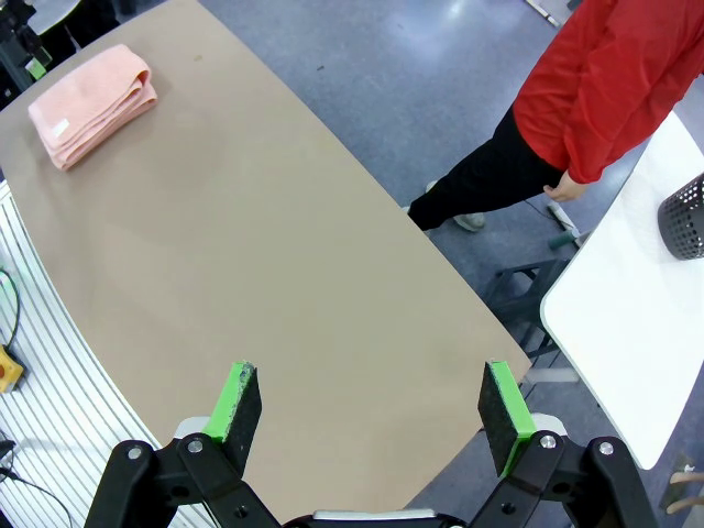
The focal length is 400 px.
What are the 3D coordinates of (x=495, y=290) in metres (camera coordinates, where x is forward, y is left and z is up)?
(1.691, -0.631, -0.091)

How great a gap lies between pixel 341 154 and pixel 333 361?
0.39 meters

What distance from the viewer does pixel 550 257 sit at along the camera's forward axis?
188.8cm

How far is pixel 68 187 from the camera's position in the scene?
24.41 inches

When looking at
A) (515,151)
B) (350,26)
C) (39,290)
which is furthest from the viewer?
(350,26)

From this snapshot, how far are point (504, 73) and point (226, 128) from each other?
6.850ft

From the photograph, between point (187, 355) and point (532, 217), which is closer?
point (187, 355)

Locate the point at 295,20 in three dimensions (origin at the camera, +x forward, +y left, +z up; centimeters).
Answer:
(190.1, 32.5, 139.6)

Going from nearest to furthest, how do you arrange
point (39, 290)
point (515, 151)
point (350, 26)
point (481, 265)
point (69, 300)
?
point (69, 300) < point (39, 290) < point (515, 151) < point (481, 265) < point (350, 26)

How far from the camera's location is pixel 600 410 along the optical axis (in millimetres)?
1785

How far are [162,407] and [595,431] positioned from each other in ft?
6.92

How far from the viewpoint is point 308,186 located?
71.6cm

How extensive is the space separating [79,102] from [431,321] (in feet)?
2.68

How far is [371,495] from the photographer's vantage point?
608mm

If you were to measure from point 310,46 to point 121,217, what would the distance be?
5.442 ft

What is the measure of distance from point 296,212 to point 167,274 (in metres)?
0.25

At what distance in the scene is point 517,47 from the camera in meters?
2.26

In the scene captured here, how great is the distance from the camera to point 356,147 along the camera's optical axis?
1.77 m

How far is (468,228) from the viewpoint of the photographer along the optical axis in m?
1.77

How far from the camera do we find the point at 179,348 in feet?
1.99

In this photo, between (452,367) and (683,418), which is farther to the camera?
(683,418)

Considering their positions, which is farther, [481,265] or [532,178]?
[481,265]

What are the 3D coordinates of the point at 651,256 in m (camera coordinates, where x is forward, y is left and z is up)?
(0.885, -0.827, 0.038)
